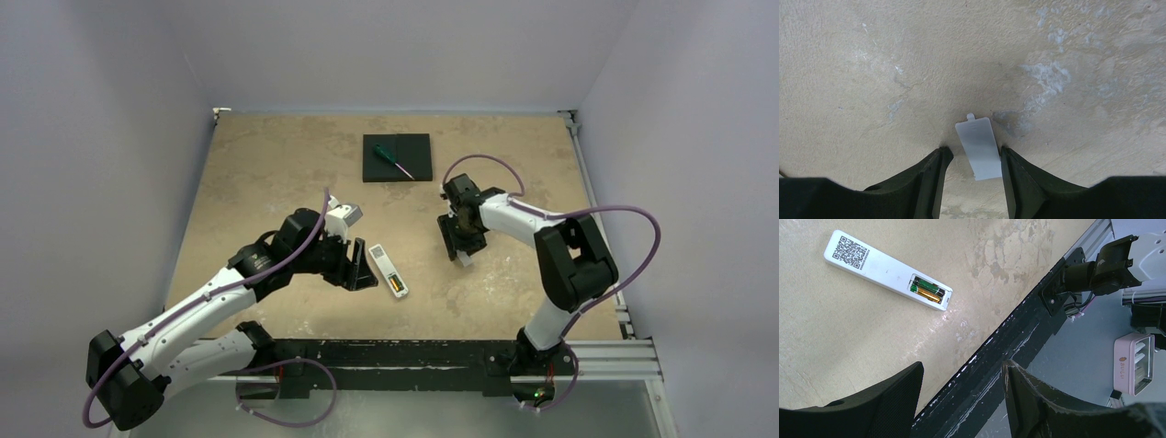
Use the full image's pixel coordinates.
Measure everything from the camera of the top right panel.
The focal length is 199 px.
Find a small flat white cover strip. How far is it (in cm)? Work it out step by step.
Pixel: (979, 146)
Opposite edges: (964, 150), (995, 142)
Apparent size = √((995 - 964)² + (150 - 142)²) = 32 px
Physical size ≈ 2.4 cm
Depth = focal length × physical size / apparent size = 199 × 2.4 / 32 = 14.9 cm
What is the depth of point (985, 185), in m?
0.175
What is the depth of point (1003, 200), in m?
0.188
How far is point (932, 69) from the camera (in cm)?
11.5
